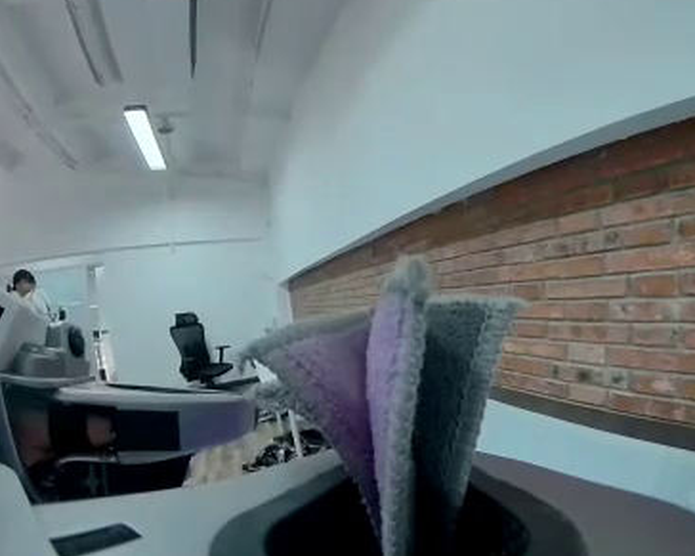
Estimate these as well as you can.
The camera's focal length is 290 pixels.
Please determine how far apart the cloth near x=398, y=394 and the point at x=524, y=144 are.
=> 0.76m.
Please determine how far apart the point at x=598, y=281 and the point at x=296, y=98 are.
=> 2.88m.
Please determine how far apart the point at x=262, y=127 and the point at x=575, y=304 are.
=> 3.35m.
Please determine how far apart the point at x=291, y=211 and the point at x=207, y=348 are.
=> 1.94m.
